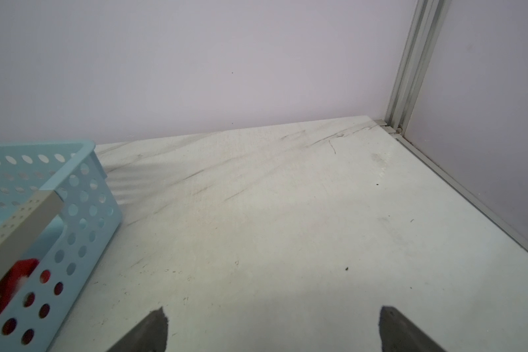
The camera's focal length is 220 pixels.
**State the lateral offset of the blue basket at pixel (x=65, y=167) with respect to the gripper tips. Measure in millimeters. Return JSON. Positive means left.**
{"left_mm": 151}

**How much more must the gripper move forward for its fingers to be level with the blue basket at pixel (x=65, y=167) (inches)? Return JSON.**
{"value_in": 3.5}

